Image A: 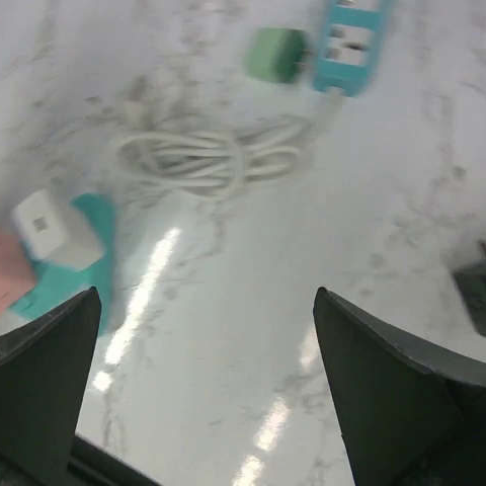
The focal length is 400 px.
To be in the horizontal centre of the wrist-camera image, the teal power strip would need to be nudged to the left.
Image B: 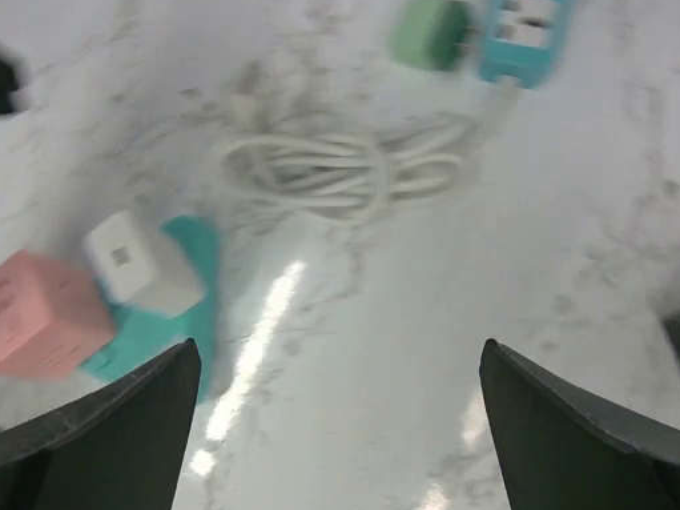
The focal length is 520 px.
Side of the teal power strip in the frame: right.
